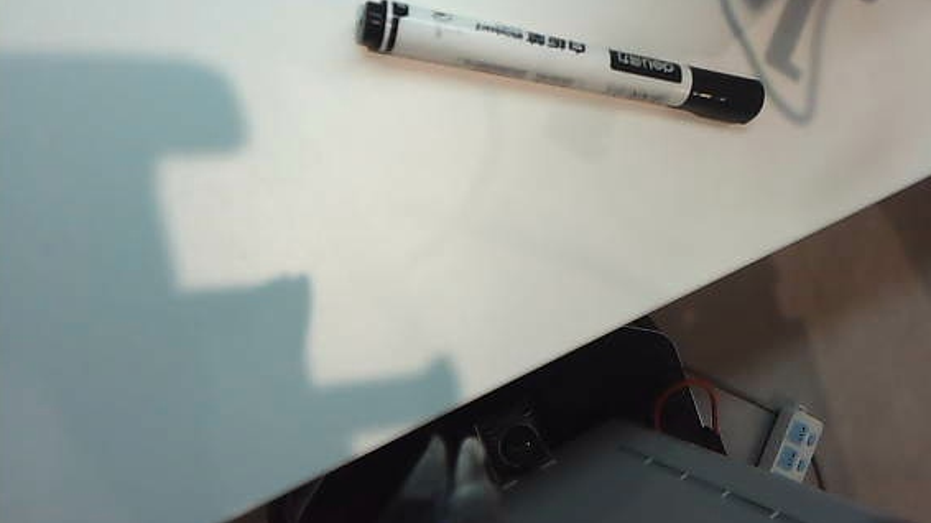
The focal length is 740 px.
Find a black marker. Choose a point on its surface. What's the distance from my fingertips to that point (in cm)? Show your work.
Where the fingertips would meet: at (450, 478), depth ≈ 9.5 cm
Black marker: at (390, 28), depth ≈ 22.4 cm
Ahead = object depth − fingertip depth = 22.4 − 9.5 = 12.9 cm
Right of the fingertips ≈ -3.1 cm
Down from the fingertips ≈ -8.3 cm
Total distance = √(ahead² + right² + down²) = √(12.9² + (-3.1)² + (-8.3)²) = 15.6 cm
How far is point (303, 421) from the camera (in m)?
0.225
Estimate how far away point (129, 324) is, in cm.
20.9
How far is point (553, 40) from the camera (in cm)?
24.4
